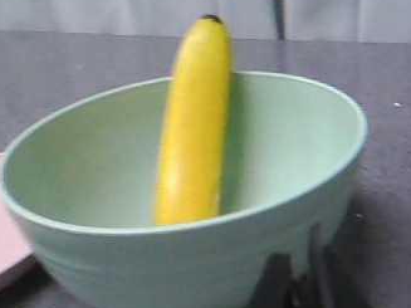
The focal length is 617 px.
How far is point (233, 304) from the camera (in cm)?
30.5
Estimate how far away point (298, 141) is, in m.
0.42
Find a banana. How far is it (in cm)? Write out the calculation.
Location: (192, 124)
Endpoints: (164, 118), (227, 125)
Size in the image = √((227 − 164)² + (125 − 118)²) = 63 px
Physical size ≈ 4.1 cm
Distance from the camera = focal length × physical size / size in the image = 617 × 4.1 / 63 = 40.2 cm
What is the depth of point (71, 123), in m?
0.39
